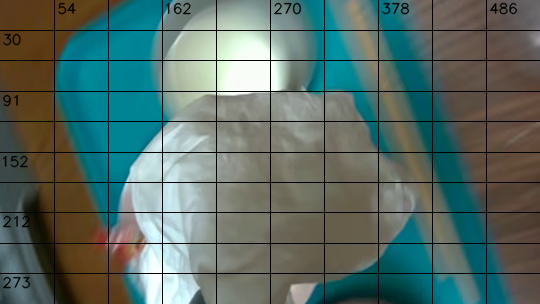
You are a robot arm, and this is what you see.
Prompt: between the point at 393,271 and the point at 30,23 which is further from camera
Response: the point at 30,23

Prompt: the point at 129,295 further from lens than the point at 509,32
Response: yep

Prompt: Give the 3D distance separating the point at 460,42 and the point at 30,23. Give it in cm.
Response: 39.3 cm

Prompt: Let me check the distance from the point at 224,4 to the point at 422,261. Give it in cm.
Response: 24.5 cm

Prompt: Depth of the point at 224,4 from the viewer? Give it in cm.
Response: 30.5 cm

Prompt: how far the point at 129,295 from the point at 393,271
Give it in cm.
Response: 25.7 cm

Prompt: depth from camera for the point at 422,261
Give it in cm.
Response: 32.3 cm

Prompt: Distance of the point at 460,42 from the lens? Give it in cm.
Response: 30.1 cm

